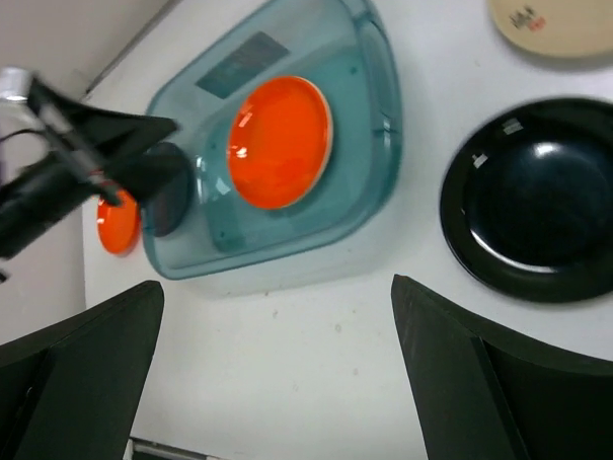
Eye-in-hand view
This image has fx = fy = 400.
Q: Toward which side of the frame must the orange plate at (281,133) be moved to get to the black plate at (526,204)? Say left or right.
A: right
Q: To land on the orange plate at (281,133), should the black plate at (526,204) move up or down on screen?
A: up
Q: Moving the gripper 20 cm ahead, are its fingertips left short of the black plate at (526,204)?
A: no
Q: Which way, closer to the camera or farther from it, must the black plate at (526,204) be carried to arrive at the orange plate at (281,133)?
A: farther
